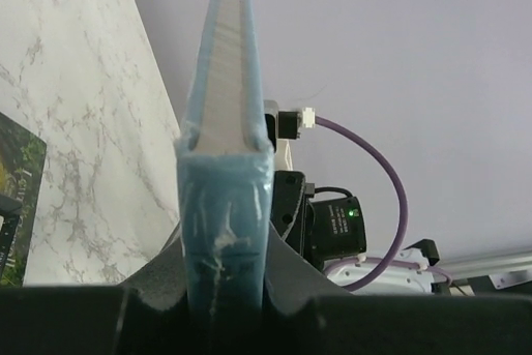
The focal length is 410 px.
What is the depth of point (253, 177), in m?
0.062
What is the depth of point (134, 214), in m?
0.529
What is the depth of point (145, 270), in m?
0.089
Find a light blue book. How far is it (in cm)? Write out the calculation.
Location: (224, 147)
Endpoints: (177, 154), (272, 150)
Size in the image = √((272 - 177)² + (154 - 150)²) = 95 px
Real size ≈ 1.5 cm
Distance from the camera = focal length · real size / size in the image = 410 · 1.5 / 95 = 6.5 cm
